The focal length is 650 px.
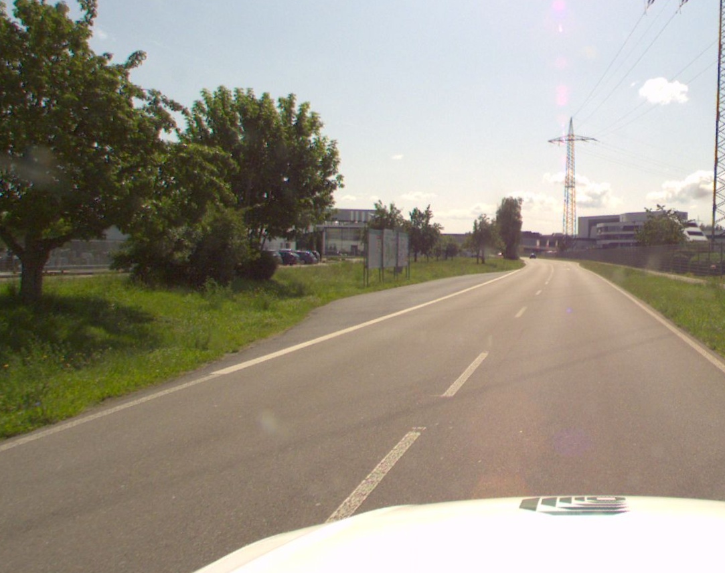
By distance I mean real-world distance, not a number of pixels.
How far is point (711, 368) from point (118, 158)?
12.4 m

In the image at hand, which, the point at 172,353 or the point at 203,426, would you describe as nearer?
the point at 203,426

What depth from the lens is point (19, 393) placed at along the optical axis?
26.2 feet

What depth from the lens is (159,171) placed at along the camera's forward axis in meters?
13.7

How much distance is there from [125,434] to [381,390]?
2.46 metres

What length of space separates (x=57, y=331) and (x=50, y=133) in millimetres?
3514

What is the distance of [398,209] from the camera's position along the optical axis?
2312 inches

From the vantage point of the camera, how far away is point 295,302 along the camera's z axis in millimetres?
20573

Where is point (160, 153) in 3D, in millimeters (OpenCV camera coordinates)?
(-3490, -2475, 13737)

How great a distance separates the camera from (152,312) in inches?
625

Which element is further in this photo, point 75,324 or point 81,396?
point 75,324

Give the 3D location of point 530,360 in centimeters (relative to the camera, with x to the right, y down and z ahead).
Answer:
(239, 106, 904)

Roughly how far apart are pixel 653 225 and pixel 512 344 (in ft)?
169

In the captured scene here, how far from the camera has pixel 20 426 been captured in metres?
7.07

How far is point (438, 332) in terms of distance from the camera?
13.1 m

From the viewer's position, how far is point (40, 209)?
13.2 metres

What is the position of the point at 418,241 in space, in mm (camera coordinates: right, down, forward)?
(6463, -4781, 71866)

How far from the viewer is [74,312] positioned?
563 inches

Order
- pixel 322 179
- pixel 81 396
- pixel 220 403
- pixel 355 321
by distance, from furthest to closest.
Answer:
pixel 322 179, pixel 355 321, pixel 81 396, pixel 220 403

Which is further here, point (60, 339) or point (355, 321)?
point (355, 321)

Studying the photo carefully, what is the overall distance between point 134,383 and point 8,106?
6.13 meters

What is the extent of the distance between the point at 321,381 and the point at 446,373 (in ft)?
4.96

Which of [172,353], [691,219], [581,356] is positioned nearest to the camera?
[581,356]
